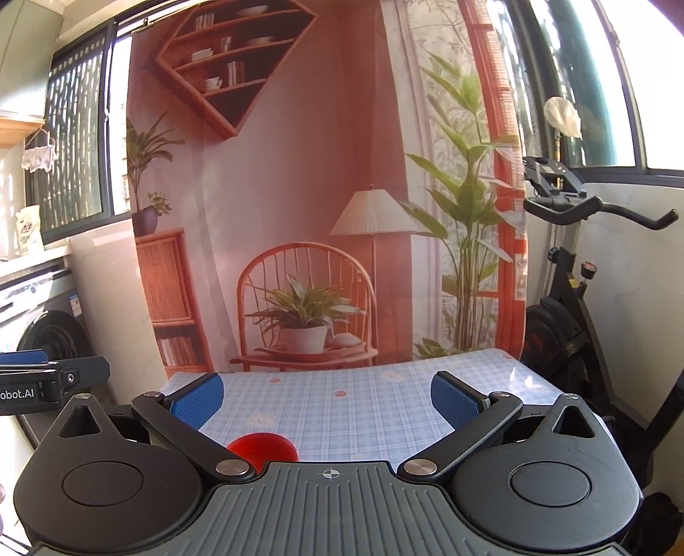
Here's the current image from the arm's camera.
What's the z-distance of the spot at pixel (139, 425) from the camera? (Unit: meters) 0.077 meters
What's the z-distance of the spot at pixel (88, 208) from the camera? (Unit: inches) 51.7 inches
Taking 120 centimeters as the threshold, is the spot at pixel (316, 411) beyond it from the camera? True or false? False
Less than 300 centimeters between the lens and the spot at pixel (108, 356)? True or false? True
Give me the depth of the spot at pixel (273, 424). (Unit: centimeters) 62.0 centimeters
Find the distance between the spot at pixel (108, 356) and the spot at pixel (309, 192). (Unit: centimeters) 139.2 centimeters
